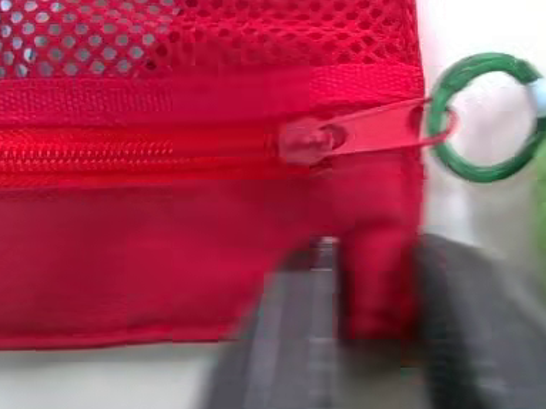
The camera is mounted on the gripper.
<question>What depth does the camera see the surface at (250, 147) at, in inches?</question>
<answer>approximately 4.1 in</answer>
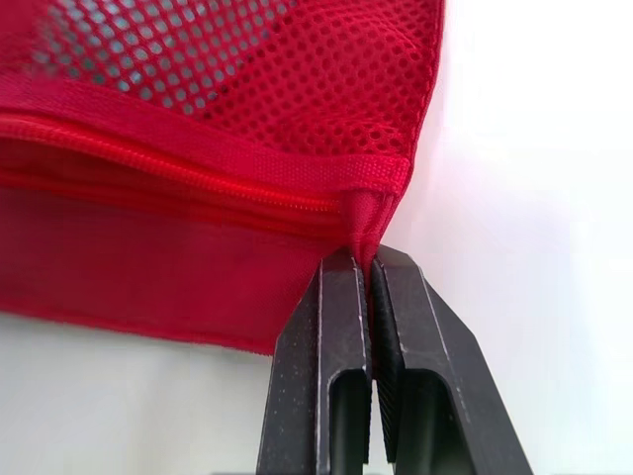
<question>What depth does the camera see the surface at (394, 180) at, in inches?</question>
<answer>approximately 3.6 in</answer>
